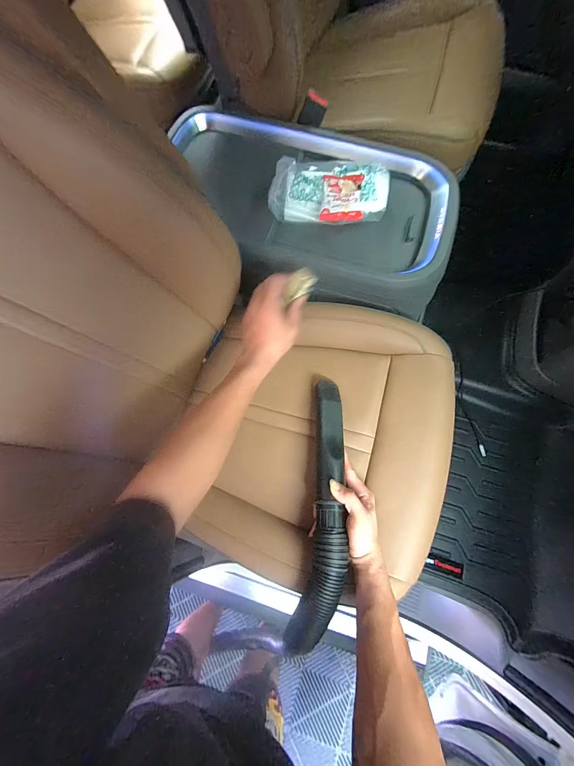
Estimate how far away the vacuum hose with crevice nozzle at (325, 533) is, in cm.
45.5
